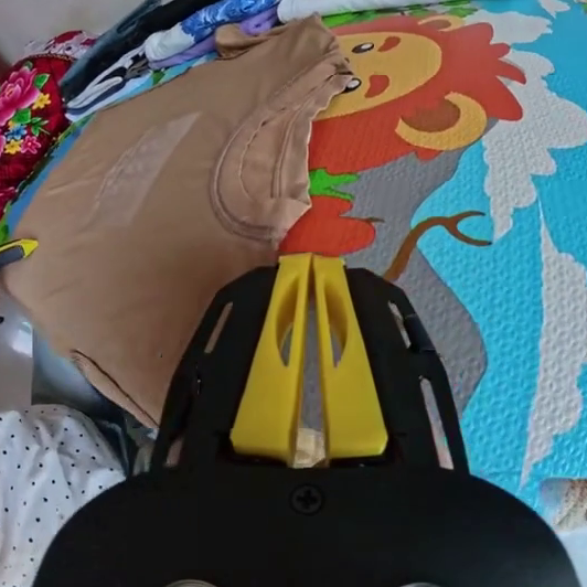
What's the depth to the spot at (519,51) (cm)?
23.0 cm
Give me the range from the camera to the spot at (460,342). In cm, please.
16.5 cm
Can you tell how far the spot at (436,124) is from the camera (cm)?
23.2 cm
Distance from camera: which is greater, the spot at (203,399) or the spot at (201,31)?
the spot at (201,31)
What depth does the camera see the spot at (255,416) at (cm)?
6.7 cm
distance from camera to the spot at (582,173) (cm)?
16.2 cm
What's the length of the vector from the spot at (255,416) to the spot at (201,31) (cm)?
77.9 cm
Roughly how far is the spot at (436,124) from the spot at (460,342) in the actual scene (cm)?
19.4 cm
